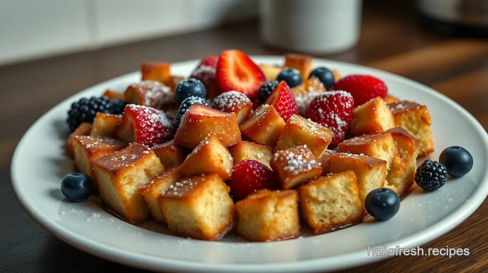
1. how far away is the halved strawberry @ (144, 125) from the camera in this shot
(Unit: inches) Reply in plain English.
Close to 14.0 inches.
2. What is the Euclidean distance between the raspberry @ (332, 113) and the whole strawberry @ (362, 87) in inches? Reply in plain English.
That's roughly 1.4 inches.
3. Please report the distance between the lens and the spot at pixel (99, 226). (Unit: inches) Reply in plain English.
Roughly 12.3 inches from the viewpoint.
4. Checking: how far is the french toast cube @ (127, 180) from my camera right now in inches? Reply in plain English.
Maybe 12.8 inches.
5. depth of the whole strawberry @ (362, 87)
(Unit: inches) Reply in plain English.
It's roughly 15.3 inches from the lens.
